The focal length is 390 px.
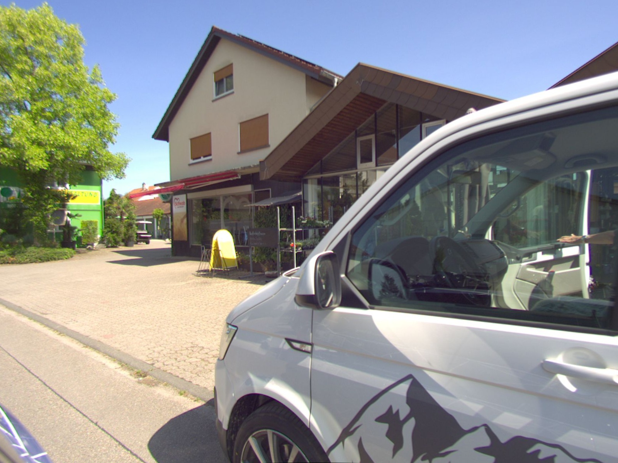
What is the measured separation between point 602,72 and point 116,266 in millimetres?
19909

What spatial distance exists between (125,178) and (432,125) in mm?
24527

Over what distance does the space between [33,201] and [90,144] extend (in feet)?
16.3

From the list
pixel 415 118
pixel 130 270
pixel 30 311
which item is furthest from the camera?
pixel 130 270

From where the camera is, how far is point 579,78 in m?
1.11

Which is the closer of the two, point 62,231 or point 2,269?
point 2,269

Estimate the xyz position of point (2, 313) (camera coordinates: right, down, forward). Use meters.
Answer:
(-6.36, 1.65, 8.08)

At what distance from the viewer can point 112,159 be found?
64.7 ft

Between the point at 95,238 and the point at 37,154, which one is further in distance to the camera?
the point at 95,238

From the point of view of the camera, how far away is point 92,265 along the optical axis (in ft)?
63.1

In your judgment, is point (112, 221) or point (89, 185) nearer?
point (89, 185)

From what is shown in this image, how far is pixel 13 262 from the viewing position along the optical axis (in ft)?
60.8

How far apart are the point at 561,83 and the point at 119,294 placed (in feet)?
35.4

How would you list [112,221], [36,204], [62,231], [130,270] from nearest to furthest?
[130,270], [36,204], [62,231], [112,221]

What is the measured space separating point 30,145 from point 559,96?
20703 millimetres

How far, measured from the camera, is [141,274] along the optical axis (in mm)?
14199

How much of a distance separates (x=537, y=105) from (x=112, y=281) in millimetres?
13892

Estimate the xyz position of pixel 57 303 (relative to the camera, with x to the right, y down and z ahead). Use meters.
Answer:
(-5.70, 1.59, 8.82)

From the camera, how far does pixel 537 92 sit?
1092 mm

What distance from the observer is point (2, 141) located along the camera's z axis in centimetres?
1802

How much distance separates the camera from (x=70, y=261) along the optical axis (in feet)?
67.4

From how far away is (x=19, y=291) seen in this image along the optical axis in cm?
1115

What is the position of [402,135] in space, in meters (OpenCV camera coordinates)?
(0.29, -0.29, 1.20)
